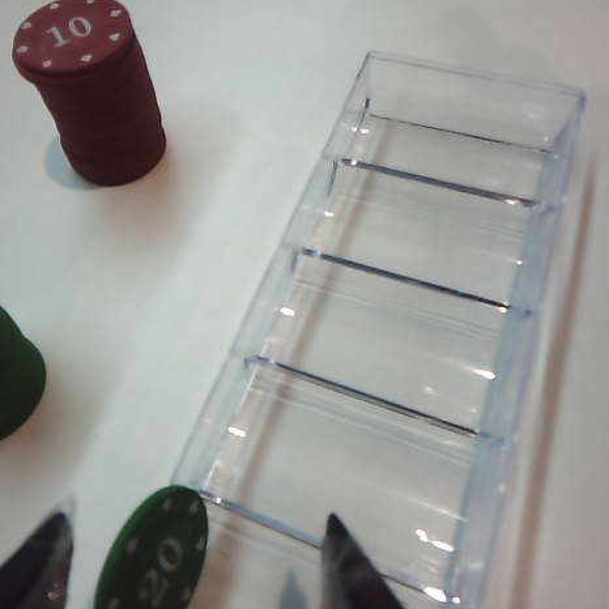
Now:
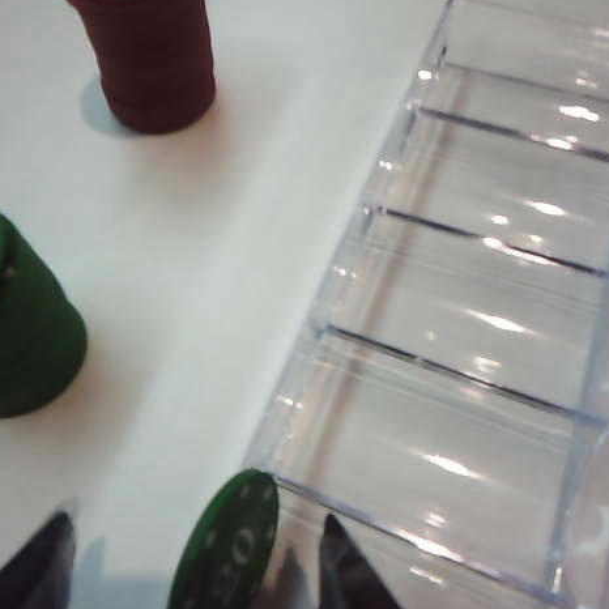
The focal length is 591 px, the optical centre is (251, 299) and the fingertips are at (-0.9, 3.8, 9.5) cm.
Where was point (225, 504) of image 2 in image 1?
[146, 515]
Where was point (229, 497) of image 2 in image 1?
[150, 509]
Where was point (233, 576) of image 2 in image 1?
[160, 582]
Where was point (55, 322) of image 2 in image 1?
[12, 359]
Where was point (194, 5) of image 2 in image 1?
[135, 73]
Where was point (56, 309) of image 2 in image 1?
[13, 348]
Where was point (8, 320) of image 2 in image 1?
out of view
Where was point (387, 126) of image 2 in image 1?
[307, 175]
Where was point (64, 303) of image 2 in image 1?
[22, 343]
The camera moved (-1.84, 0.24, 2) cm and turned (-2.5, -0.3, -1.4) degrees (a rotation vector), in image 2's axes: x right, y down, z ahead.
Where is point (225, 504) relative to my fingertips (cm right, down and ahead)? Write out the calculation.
Match in image 1: (146, 515)
Lens distortion: small
With the camera's turn undone = (146, 515) rotated by (2.5, 0.3, 1.4) degrees = (146, 483)
Disparity in x = 146 - 225 = -79 px
Pixels from centre = 146 - 251 = -105 px
Depth = (focal length * move right - pixels from centre * move ahead) / disparity = (591 * (-1.84) - (-105) * 2) / (-79) = (-1087.44 - (-210)) / (-79) = -877.44 / (-79) = 11.1 cm
Right of the camera = (x - centre x) * depth / focal length = (225 - 251) * 11.1 / 591 = -0.5 cm
Down from the camera = (y - centre y) * depth / focal length = (504 - 299) * 11.1 / 591 = 3.9 cm
From the fingertips = (right, down, depth) - fingertips = (-0.5, 3.9, 11.1) - (-0.9, 3.8, 9.5) = (0.4, 0.1, 1.6) cm
Between the fingers? maybe
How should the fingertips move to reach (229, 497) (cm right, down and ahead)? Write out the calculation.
Match in image 1: (150, 509)
Lens distortion: small
With the camera's turn undone = (150, 509) rotated by (2.5, 0.3, 1.4) degrees = (150, 478)
Disparity in x = 150 - 229 = -79 px
Pixels from centre = 150 - 251 = -101 px
Depth = (focal length * move right - pixels from centre * move ahead) / disparity = (591 * (-1.84) - (-101) * 2) / (-79) = (-1087.44 - (-202)) / (-79) = -885.44 / (-79) = 11.2 cm
Right of the camera = (x - centre x) * depth / focal length = (229 - 251) * 11.2 / 591 = -0.4 cm
Down from the camera = (y - centre y) * depth / focal length = (497 - 299) * 11.2 / 591 = 3.8 cm
From the fingertips = (right, down, depth) - fingertips = (-0.4, 3.8, 11.2) - (-0.9, 3.8, 9.5) = (0.5, 0.0, 1.7) cm
Between the fingers? no
